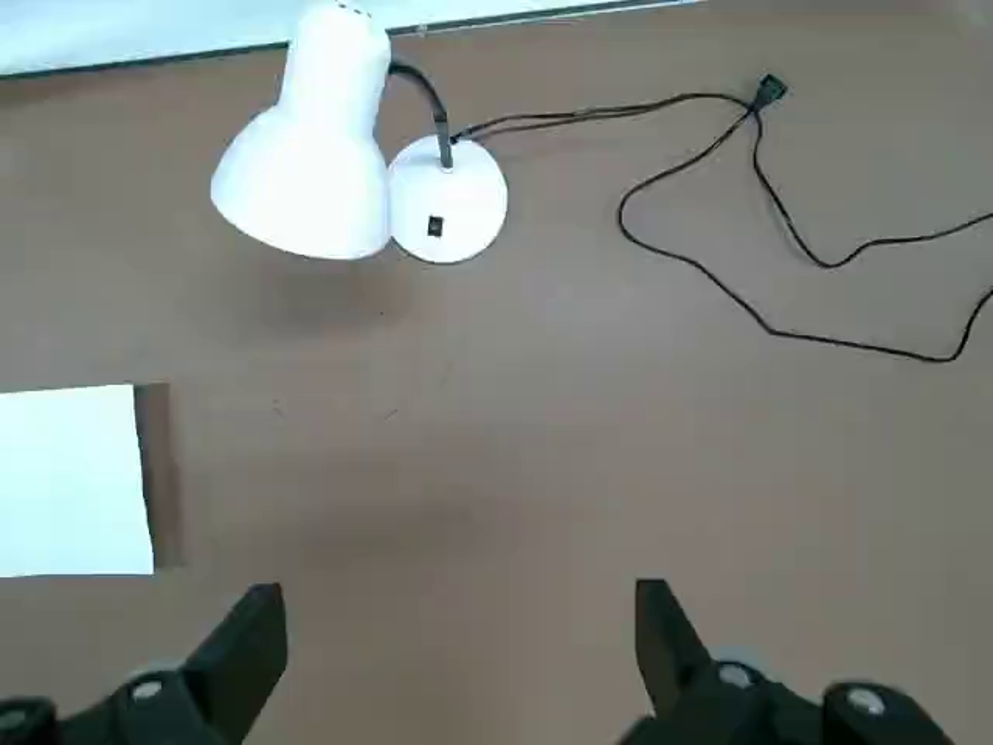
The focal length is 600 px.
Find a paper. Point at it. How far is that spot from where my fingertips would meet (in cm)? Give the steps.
Where the fingertips would meet: pixel (465, 585), depth ≈ 15.6 cm
Paper: pixel (73, 519), depth ≈ 68.2 cm
Forward = object depth - fingertip depth = 68.2 - 15.6 = 52.6 cm
Right of the fingertips ≈ -47.8 cm
Down from the fingertips ≈ 11.0 cm
Straight-line distance = sqrt(forward^2 + right^2 + down^2) = sqrt(52.6^2 + (-47.8)^2 + 11.0^2) = 71.9 cm
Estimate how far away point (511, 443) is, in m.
0.68
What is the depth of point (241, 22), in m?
0.66
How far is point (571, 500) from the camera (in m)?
0.68
